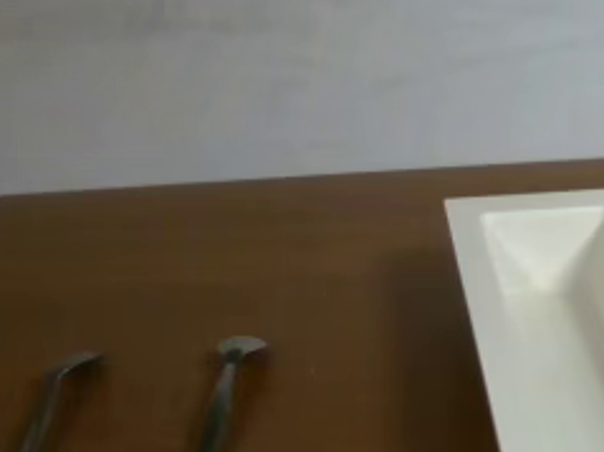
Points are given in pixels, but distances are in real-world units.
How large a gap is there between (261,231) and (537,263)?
0.657 feet

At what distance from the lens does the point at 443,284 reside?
0.48m

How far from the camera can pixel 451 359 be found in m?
0.42

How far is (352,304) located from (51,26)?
30.0 centimetres

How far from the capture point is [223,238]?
562 millimetres

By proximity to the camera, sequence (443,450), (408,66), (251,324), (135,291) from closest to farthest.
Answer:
(443,450)
(251,324)
(135,291)
(408,66)

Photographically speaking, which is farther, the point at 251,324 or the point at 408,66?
the point at 408,66

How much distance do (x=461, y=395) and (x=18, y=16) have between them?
0.41m

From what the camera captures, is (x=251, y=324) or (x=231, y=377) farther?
(x=251, y=324)

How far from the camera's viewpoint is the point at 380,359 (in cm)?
42.3

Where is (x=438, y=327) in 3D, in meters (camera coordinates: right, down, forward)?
(0.075, 0.055, 0.442)

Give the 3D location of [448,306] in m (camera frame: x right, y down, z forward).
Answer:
(0.084, 0.046, 0.459)

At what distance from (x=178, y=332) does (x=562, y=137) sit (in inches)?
12.76

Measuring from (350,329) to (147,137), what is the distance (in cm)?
26.0

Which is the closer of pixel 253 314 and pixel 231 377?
pixel 231 377

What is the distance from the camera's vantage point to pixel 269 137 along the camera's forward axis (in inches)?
24.61

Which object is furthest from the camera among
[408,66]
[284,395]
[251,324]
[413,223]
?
[408,66]

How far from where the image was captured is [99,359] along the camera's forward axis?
45.2 cm

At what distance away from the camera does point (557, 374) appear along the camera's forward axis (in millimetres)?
399

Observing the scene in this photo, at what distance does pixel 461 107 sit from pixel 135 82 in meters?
0.24

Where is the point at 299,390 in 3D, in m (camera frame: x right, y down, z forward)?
(0.000, 0.082, 0.409)

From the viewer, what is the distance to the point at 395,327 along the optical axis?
0.45 m

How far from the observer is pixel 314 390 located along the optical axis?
1.337ft
